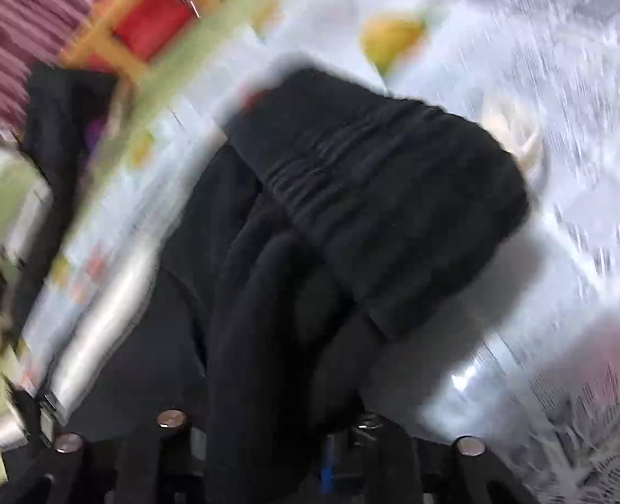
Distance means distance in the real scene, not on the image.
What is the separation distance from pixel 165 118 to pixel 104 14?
0.588 m

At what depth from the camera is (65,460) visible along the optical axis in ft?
0.172

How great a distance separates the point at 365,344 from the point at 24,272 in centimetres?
71.7

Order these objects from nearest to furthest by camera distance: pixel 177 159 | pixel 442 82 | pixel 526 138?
pixel 526 138
pixel 442 82
pixel 177 159

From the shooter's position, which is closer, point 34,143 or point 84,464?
point 84,464

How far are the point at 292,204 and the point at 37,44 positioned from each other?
2.453m

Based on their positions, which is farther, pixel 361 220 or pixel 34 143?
pixel 34 143

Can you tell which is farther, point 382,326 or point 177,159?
point 177,159

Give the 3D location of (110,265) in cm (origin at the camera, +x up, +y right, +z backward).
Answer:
(-1.2, -20.2, -30.4)

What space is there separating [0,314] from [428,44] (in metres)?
0.904

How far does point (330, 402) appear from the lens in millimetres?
95

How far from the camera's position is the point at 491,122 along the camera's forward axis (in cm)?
12.8

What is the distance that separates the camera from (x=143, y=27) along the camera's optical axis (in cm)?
145.4

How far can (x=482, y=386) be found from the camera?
9.0 cm

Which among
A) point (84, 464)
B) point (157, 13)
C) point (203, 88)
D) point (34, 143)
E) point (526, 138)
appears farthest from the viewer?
point (157, 13)

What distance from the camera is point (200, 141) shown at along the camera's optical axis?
0.985 ft

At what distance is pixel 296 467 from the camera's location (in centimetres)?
9.0

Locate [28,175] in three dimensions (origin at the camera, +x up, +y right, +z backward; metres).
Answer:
(0.161, -0.543, -0.486)

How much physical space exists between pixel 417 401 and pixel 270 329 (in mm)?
54

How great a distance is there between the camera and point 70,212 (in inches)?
22.13

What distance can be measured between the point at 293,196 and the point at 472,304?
0.232ft

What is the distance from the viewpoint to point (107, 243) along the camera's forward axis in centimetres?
34.3

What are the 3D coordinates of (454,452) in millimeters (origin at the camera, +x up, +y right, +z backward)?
(-50, 38, -70)
